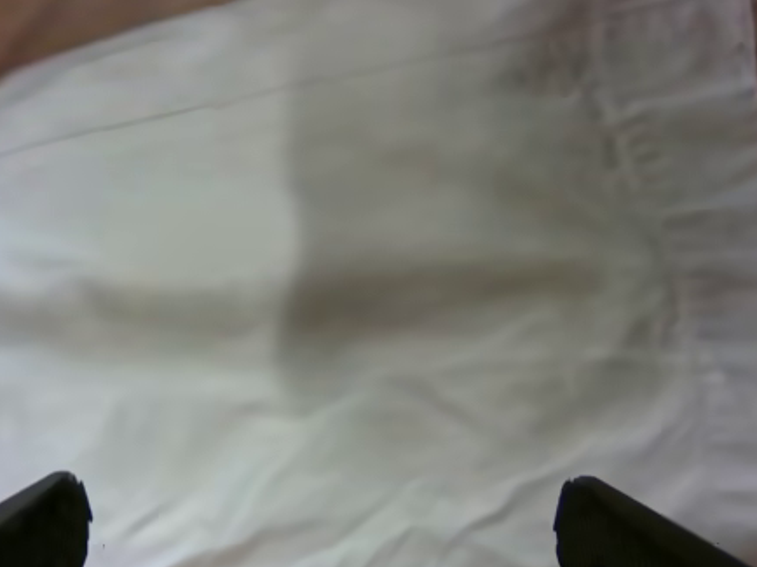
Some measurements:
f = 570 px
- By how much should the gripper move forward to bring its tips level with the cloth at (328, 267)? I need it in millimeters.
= 102
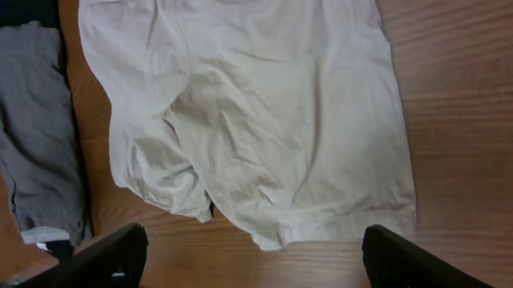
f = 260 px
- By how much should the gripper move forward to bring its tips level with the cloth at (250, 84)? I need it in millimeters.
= 322
